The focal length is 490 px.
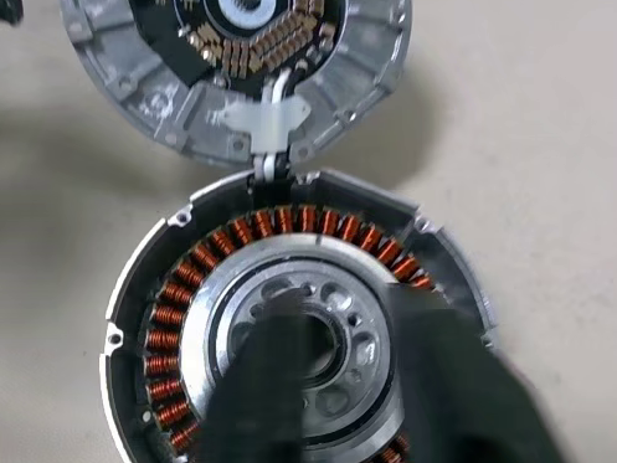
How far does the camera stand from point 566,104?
0.190 meters

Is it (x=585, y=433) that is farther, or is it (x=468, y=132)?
(x=468, y=132)

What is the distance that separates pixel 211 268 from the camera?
12.6 cm

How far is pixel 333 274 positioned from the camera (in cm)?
12.3

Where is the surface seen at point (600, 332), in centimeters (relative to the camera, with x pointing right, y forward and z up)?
(9.3, 15.8, -3.2)

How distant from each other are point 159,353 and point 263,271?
0.033 meters

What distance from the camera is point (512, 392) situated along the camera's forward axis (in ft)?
0.224

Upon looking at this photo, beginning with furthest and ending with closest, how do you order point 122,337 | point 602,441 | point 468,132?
point 468,132 > point 602,441 > point 122,337

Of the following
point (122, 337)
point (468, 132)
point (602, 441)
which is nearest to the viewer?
point (122, 337)

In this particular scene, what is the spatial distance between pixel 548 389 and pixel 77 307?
144 millimetres

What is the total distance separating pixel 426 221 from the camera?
13.3 centimetres

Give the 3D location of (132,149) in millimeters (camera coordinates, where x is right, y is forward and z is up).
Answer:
(-59, 164, 27)

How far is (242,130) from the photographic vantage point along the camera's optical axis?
12.8 cm

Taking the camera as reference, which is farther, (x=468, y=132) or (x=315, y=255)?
(x=468, y=132)

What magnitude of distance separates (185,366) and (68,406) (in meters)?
0.044

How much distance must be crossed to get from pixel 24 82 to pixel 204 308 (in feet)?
0.369

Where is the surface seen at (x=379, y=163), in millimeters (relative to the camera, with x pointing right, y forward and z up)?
(24, 169, 23)

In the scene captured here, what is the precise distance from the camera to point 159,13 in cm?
12.6

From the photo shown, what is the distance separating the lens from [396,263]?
133 millimetres

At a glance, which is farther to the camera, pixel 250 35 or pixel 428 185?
pixel 428 185

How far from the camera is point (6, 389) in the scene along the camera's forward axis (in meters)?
0.132

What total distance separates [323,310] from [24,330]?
0.091m

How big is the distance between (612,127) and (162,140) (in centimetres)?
16.6
